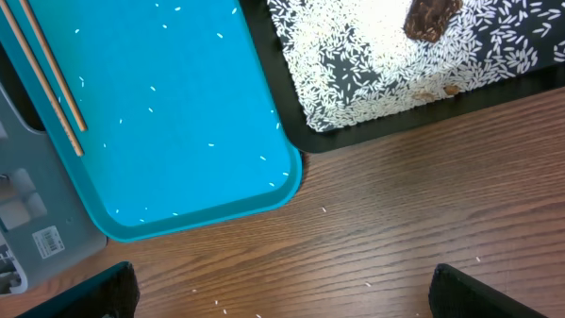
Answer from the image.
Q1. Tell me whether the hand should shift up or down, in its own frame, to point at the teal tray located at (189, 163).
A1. Down

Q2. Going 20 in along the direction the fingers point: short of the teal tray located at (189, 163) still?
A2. No

